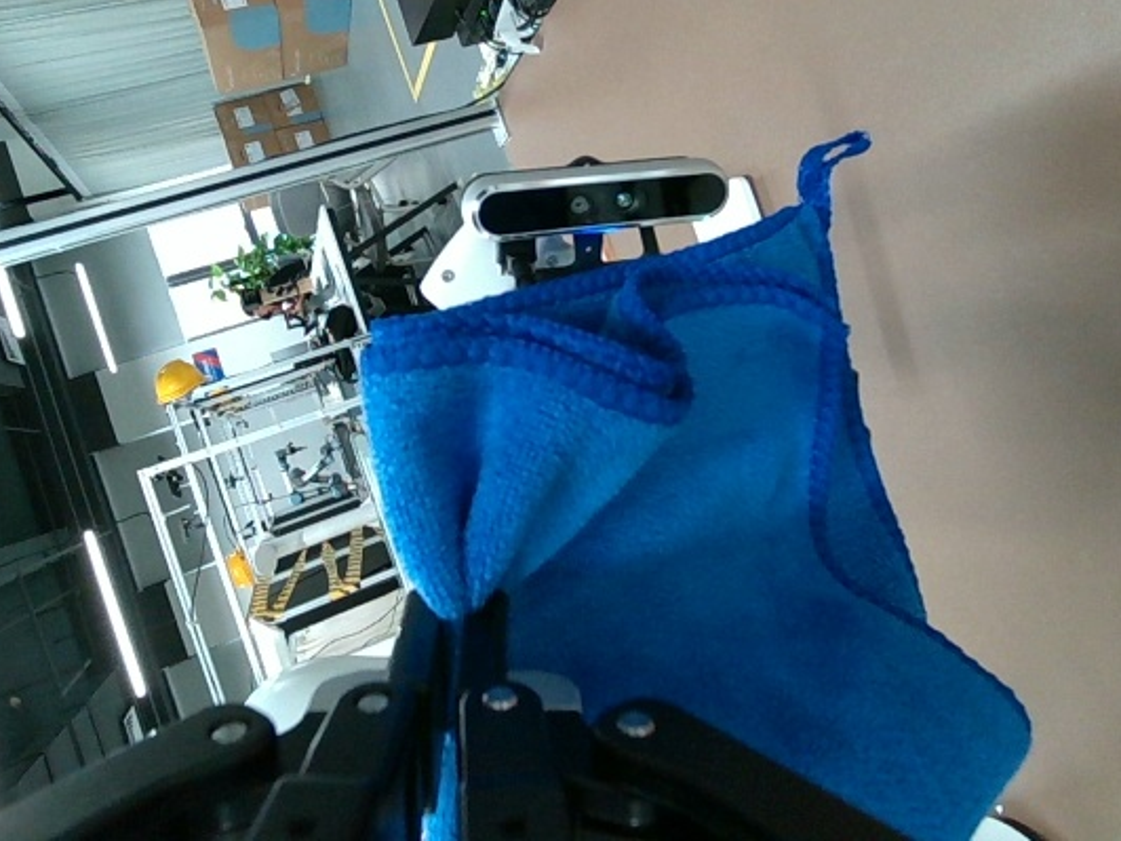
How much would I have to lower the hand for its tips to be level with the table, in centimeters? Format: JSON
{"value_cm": 44.9}

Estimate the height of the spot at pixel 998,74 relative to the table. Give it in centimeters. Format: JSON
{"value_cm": 0.0}

